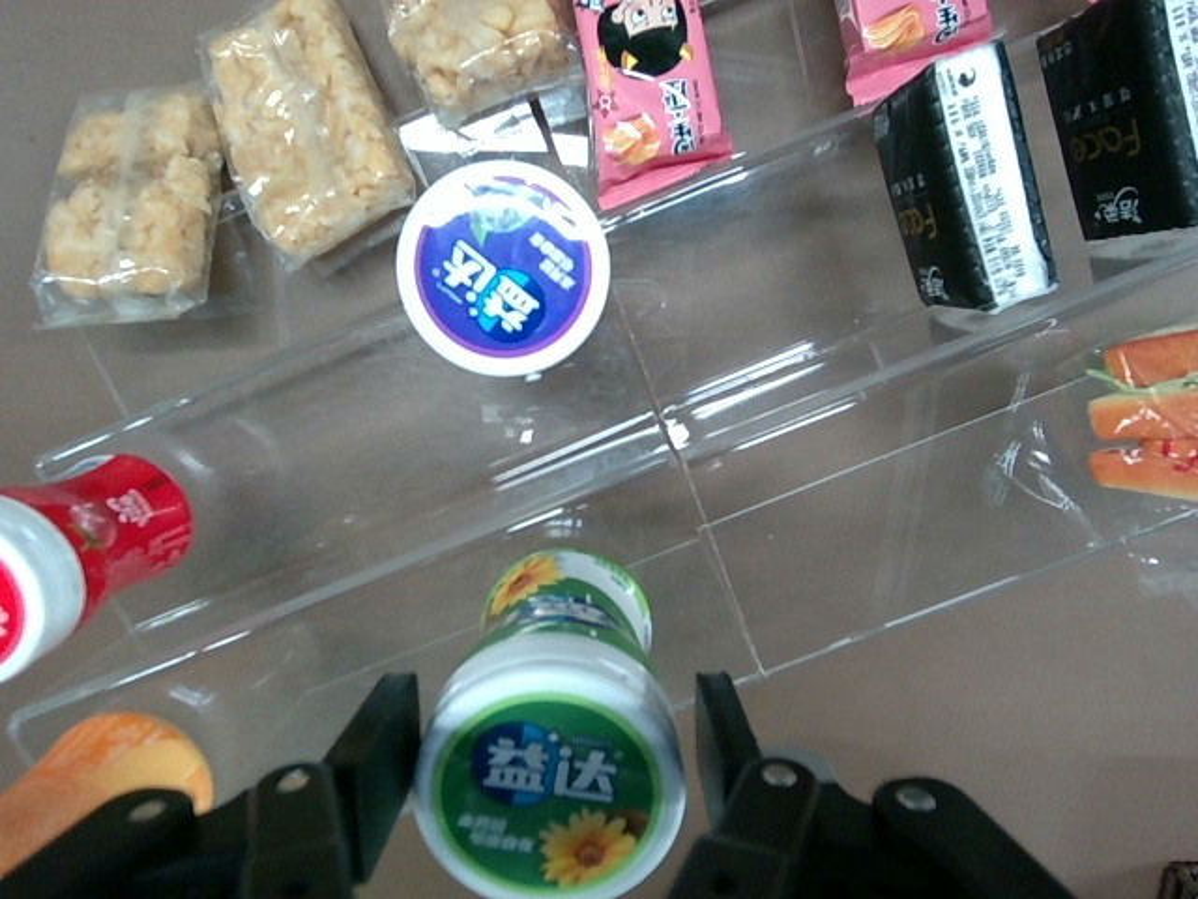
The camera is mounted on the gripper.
* **width across the black packet at <949, 139>:** 5 cm
* **the black packet at <949, 139> length:** 7 cm
* **depth of the black packet at <949, 139>:** 21 cm
